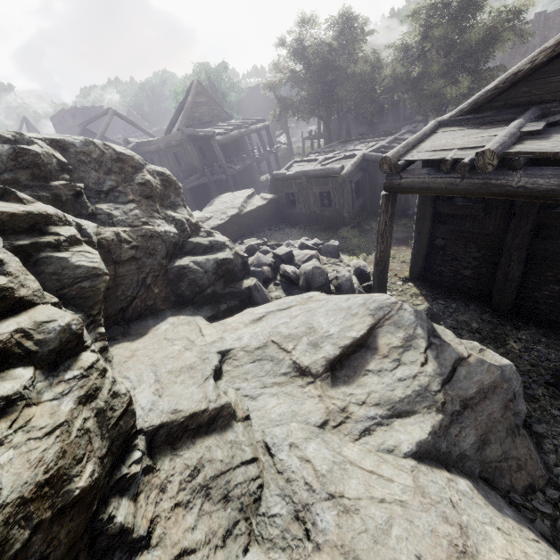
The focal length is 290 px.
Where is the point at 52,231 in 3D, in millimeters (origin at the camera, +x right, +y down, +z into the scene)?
(-3343, -712, 4180)

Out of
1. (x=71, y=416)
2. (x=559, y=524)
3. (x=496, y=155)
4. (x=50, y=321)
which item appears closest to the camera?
(x=71, y=416)

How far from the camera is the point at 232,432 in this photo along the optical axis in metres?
4.45

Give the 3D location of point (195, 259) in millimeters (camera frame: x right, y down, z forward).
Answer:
(-2371, -562, 8026)

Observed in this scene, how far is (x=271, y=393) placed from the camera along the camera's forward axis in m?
5.24

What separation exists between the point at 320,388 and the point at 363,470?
1448 millimetres

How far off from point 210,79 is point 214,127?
17.4 meters

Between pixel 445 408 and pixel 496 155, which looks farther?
pixel 496 155

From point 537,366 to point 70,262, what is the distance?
9515 millimetres

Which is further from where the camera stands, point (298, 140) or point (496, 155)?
point (298, 140)

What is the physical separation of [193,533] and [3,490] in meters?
2.23

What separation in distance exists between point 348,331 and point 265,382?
6.55 feet

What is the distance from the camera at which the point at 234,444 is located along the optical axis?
4.29 m

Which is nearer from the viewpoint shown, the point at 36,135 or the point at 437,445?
the point at 437,445

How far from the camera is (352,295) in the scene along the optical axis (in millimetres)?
6957

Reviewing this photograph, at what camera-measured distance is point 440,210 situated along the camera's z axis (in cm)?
862

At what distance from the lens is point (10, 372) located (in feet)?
8.30

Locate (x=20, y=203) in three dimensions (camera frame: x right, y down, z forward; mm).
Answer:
(-3624, -1062, 3971)

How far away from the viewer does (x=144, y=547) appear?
117 inches

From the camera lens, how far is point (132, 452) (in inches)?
137

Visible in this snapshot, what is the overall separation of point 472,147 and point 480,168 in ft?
2.64

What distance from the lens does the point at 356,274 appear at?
10.2 m

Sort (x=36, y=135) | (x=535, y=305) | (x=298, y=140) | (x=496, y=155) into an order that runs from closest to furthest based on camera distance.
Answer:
(x=496, y=155)
(x=36, y=135)
(x=535, y=305)
(x=298, y=140)
